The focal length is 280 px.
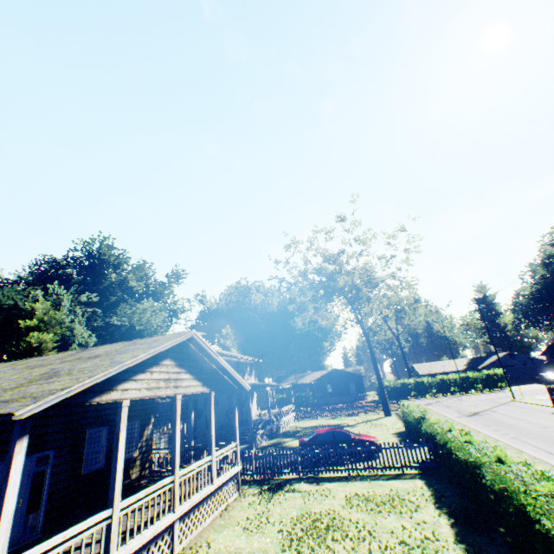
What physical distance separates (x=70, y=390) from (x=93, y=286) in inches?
1554

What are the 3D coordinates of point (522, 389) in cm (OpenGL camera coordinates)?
(3599, -1657, -4062)

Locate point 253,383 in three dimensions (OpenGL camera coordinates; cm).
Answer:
(-291, -1296, -3384)

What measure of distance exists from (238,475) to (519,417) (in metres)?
23.1

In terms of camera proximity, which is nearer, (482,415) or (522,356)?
(482,415)

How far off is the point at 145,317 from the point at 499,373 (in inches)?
2175

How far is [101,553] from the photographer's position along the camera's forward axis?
6.32 metres

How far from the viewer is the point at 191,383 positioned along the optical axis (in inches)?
427

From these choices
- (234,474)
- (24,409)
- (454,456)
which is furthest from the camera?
(234,474)

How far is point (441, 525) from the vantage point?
329 inches

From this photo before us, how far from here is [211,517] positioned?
10.5m

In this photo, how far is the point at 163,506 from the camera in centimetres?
950

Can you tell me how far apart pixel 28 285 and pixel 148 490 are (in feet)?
153

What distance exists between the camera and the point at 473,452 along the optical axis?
894 cm

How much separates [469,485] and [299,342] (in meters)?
71.4

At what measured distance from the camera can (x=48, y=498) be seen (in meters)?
8.78

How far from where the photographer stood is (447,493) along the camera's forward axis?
1037 cm

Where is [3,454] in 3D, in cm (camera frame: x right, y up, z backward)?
(-785, -507, -794)

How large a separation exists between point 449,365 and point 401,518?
207ft

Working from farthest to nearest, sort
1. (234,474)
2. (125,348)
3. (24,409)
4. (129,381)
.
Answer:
(234,474) → (125,348) → (129,381) → (24,409)

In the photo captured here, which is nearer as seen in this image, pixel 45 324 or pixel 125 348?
pixel 125 348

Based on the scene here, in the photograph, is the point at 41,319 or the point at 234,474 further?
the point at 41,319

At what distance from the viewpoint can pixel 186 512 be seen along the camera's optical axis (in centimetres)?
929
